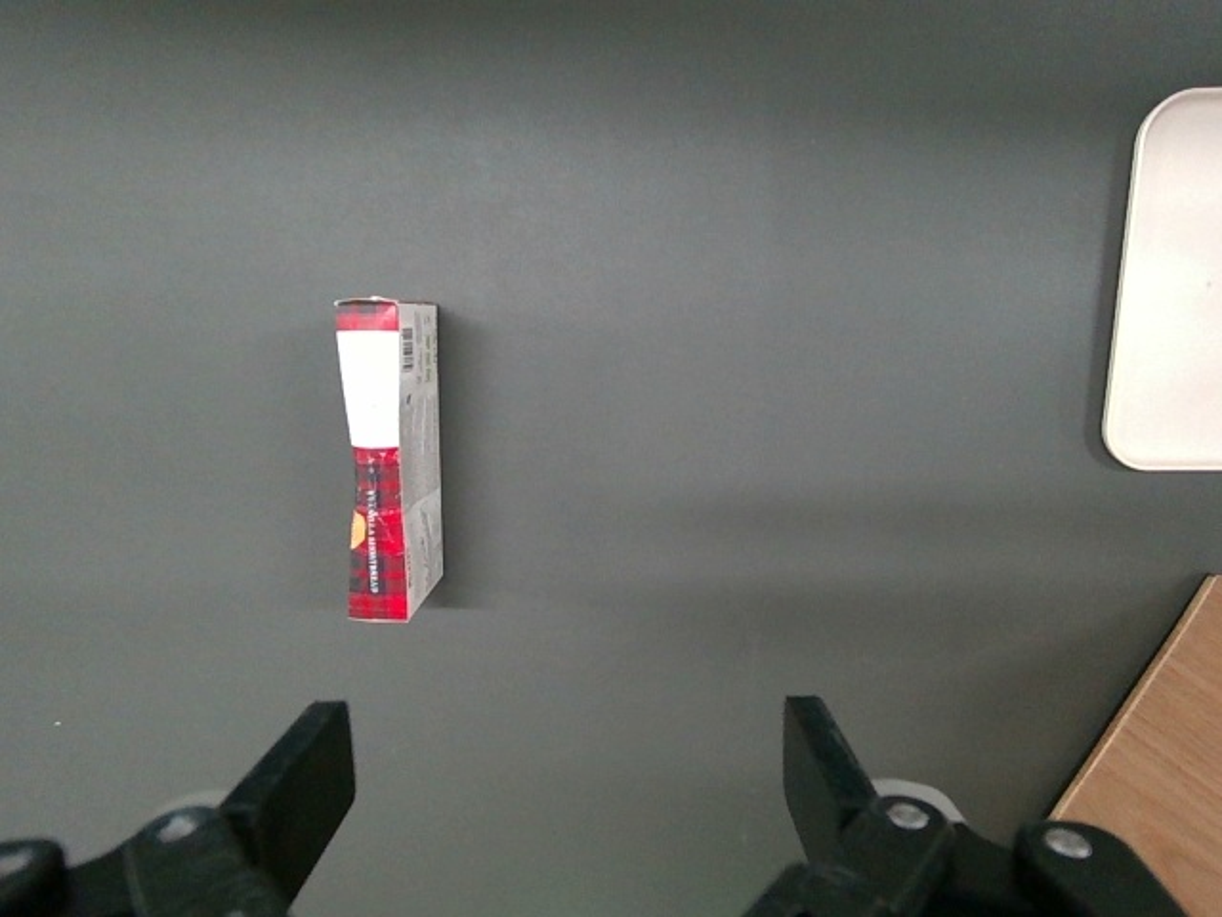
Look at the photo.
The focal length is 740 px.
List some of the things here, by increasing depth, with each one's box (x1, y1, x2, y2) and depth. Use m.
1. red white box: [336, 298, 443, 621]; 0.440 m
2. brown wooden board: [1052, 577, 1222, 915]; 0.534 m
3. white plastic tray: [1104, 88, 1222, 470]; 0.547 m

